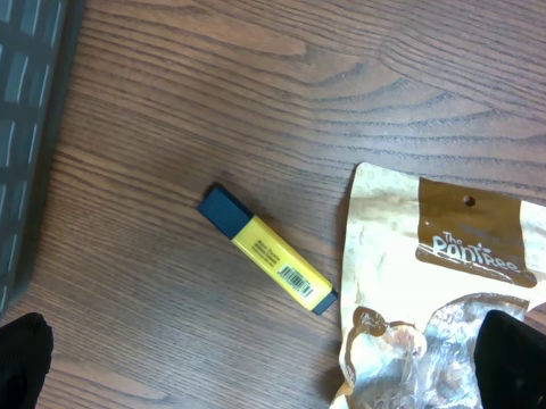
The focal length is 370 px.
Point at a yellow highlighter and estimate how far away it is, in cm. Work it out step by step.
Location: (229, 215)
Edges: (207, 195), (329, 305)
Size in the image = sqrt((329 - 207)^2 + (305 - 195)^2) = 164 px
Real size ≈ 11.5 cm
Depth = focal length * real size / size in the image = 370 * 11.5 / 164 = 25.9 cm
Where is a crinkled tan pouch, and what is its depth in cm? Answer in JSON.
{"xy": [462, 251], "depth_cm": 22.5}
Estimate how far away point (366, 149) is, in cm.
25.5
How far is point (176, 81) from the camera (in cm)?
26.0
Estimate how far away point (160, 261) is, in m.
0.279
